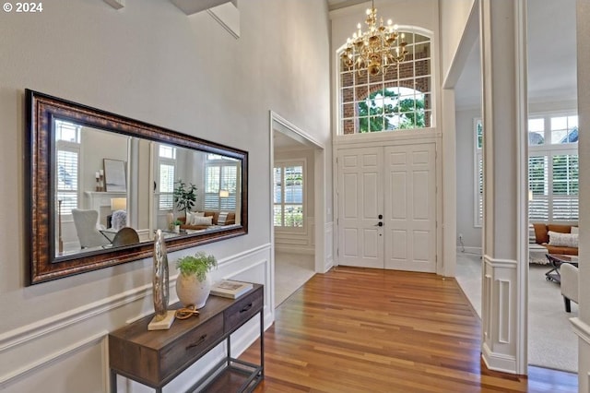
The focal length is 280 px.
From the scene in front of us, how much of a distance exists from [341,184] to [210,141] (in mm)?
3910

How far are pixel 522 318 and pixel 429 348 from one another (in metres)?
0.83

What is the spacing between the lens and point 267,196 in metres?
3.24

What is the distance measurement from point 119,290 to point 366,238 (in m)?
4.77

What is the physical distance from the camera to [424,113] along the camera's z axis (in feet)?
17.5

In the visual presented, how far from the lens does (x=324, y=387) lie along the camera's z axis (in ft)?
6.98

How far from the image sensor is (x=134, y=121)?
5.37ft

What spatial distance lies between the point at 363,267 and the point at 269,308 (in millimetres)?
2981

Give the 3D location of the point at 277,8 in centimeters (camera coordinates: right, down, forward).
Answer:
(-23, -238, 349)

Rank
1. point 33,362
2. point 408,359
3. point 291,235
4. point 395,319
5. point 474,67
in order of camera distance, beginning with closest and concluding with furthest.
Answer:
point 33,362 < point 408,359 < point 395,319 < point 474,67 < point 291,235

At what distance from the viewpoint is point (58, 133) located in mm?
1286

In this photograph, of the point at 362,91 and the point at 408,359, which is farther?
the point at 362,91

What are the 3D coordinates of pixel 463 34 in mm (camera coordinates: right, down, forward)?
(2044, -1966, 3342)

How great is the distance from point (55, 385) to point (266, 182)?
2338 millimetres

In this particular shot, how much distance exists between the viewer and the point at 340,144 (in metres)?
5.81

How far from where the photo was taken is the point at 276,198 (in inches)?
296

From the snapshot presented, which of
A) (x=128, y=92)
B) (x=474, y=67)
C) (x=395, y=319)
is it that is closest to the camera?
(x=128, y=92)

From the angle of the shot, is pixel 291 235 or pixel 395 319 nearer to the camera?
pixel 395 319

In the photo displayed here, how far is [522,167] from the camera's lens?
88.6 inches

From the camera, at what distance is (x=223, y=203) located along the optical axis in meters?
2.49

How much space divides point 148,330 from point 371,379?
1748mm

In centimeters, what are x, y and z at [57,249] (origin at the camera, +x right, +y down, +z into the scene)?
(-110, 25, 127)
